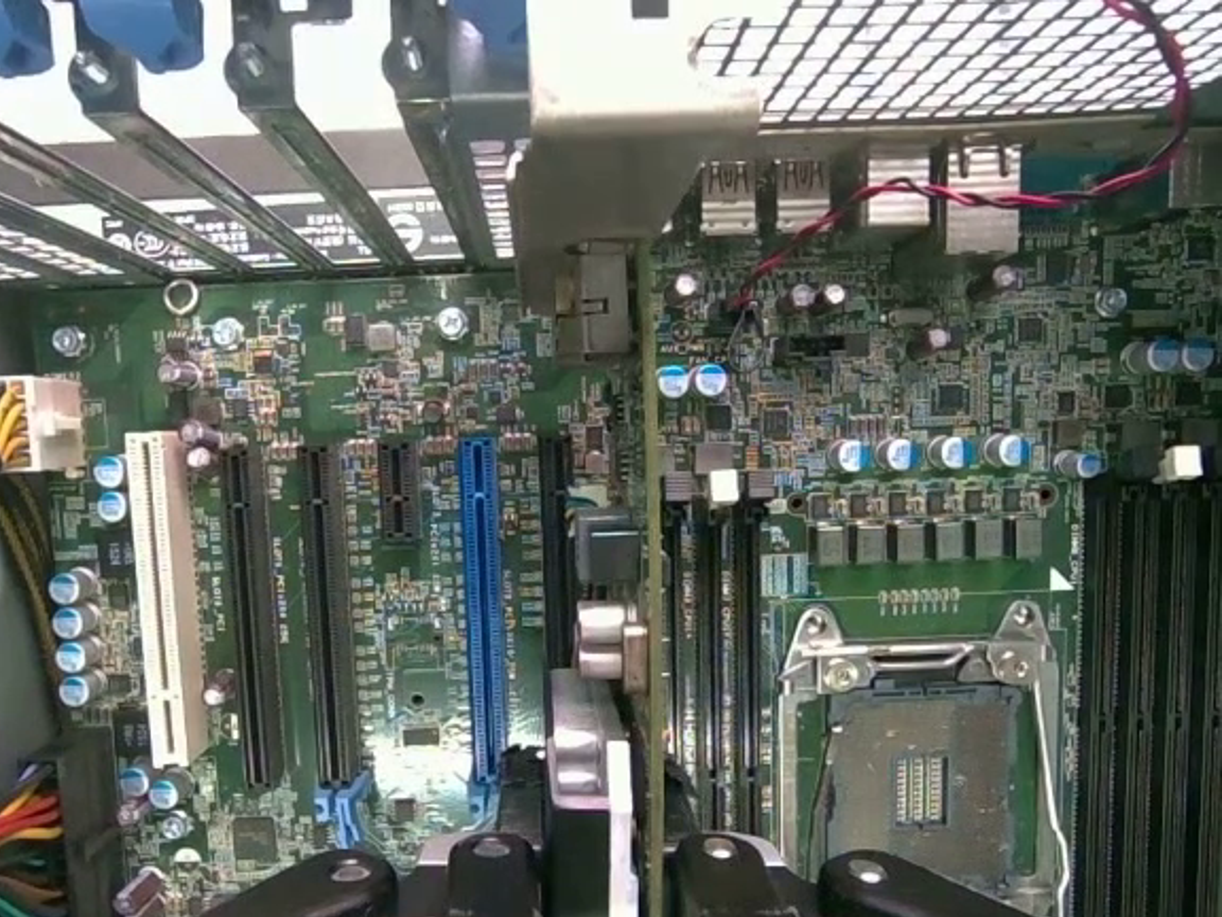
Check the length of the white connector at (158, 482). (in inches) About 3.3 inches.
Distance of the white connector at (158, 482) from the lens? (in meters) About 0.205 meters.
